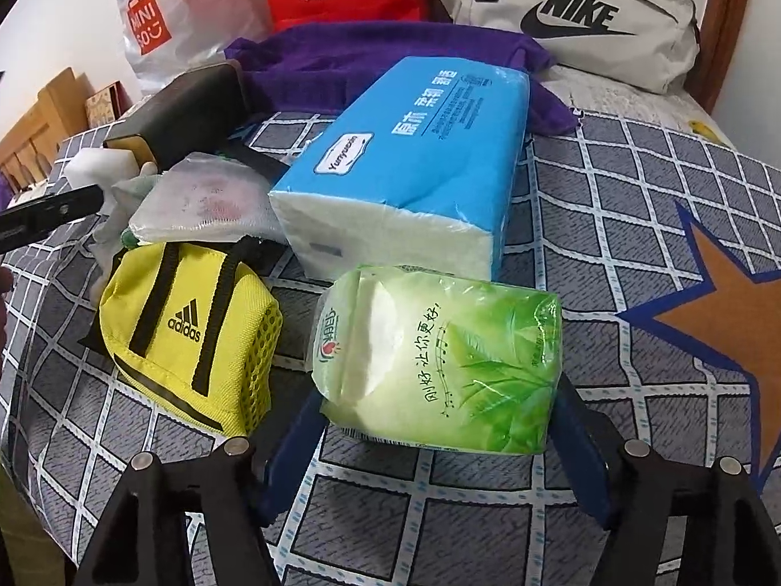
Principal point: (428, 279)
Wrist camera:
Q1. Where would the grey Nike pouch be in the camera's coordinate system (x right, y down, z forward)? Give x, y, z in centimeters.
A1. (16.0, -32.2, 29.7)

